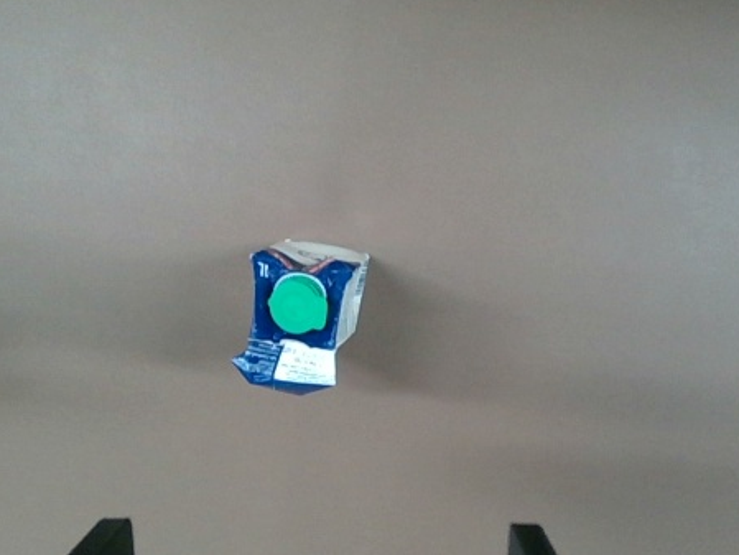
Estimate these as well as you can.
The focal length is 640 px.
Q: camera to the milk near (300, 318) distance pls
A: 357 mm
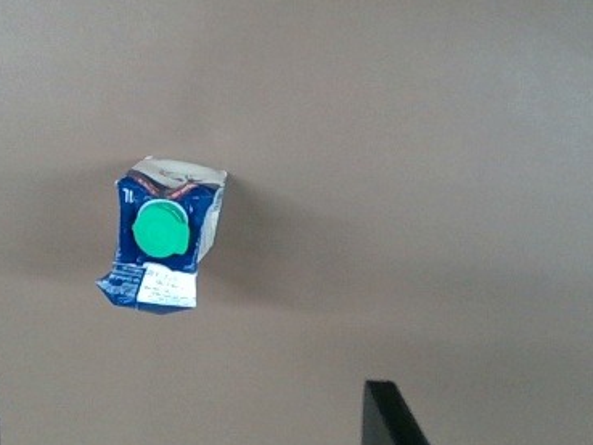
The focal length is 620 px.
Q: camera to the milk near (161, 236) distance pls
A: 360 mm
